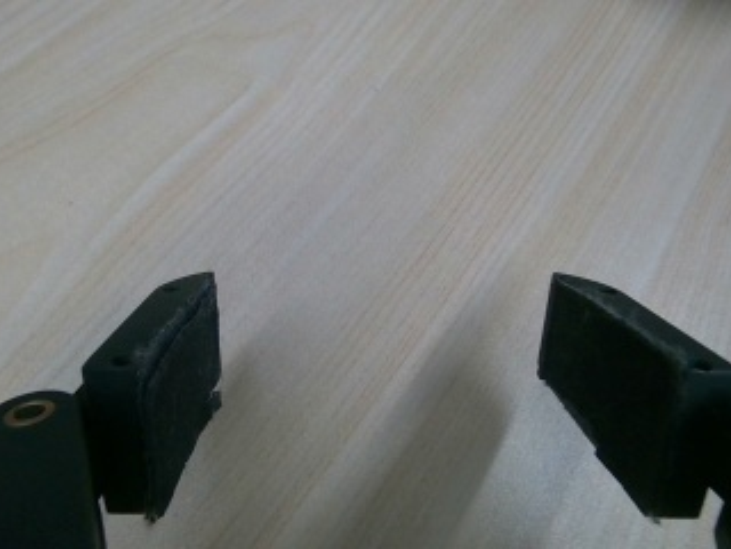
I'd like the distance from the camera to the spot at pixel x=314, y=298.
123mm
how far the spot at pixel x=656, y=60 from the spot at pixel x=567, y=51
30mm
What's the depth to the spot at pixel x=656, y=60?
170mm
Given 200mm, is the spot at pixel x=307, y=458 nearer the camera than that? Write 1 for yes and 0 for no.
1
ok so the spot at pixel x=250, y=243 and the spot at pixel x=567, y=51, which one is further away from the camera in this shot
the spot at pixel x=567, y=51
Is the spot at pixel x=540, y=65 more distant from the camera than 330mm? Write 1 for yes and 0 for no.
0
